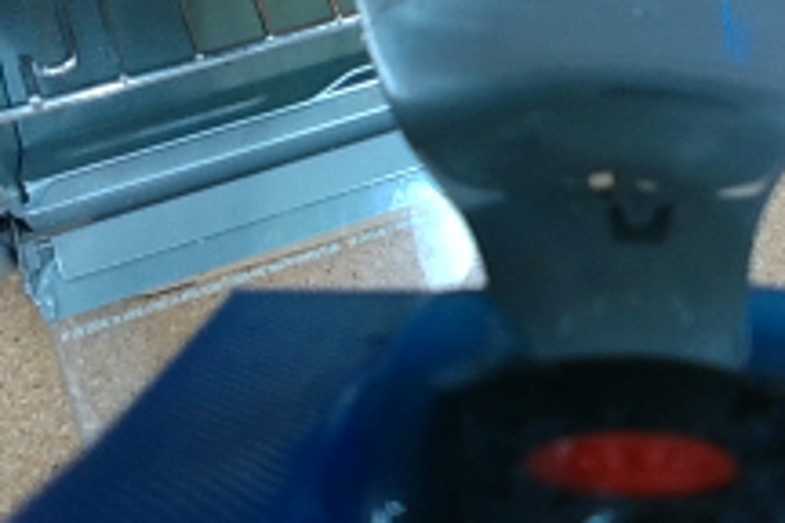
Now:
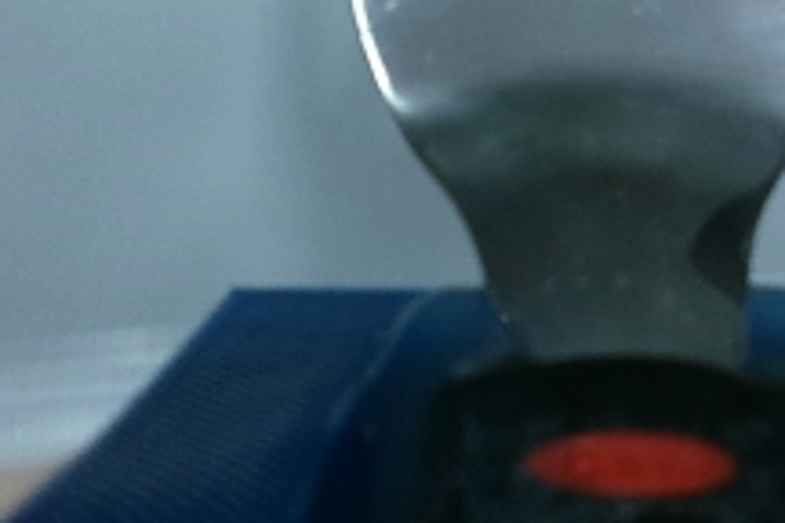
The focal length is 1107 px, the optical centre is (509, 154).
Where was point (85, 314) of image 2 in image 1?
out of view
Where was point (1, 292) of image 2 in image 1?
out of view
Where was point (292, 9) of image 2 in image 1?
out of view
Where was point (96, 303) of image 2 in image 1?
out of view
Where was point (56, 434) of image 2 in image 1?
out of view
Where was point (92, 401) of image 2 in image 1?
out of view
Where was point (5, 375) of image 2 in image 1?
out of view
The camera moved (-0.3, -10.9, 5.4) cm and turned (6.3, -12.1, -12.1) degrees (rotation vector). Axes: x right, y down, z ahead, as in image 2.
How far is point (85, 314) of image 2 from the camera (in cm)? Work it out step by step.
In image 1: out of view, so can't triangulate
Depth by eye ≈ 15.0 cm
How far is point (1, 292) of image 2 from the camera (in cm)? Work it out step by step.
In image 1: out of view, so can't triangulate
Depth by eye ≈ 15.1 cm
